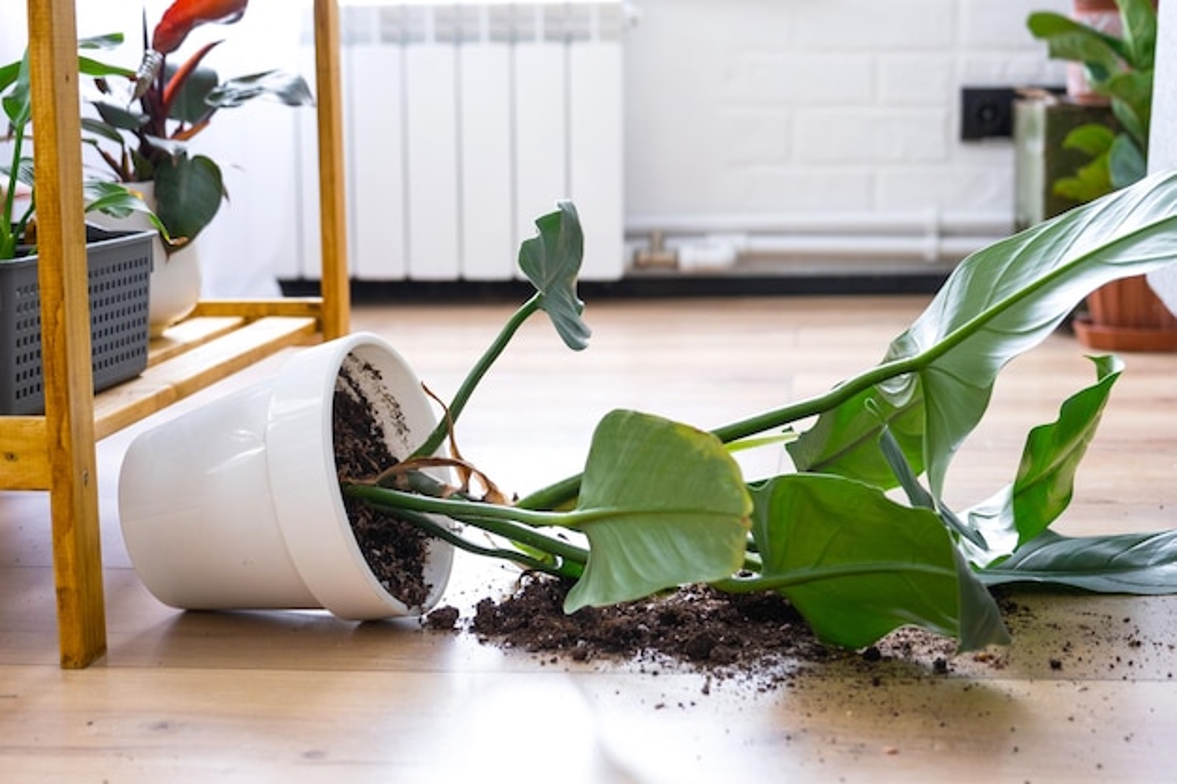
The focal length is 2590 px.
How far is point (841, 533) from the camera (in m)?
1.544
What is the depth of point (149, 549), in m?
1.690
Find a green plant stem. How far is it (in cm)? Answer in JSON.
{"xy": [760, 422], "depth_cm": 165.9}
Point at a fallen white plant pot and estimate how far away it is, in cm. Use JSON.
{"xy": [273, 491], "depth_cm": 163.1}
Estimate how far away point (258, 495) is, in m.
1.638
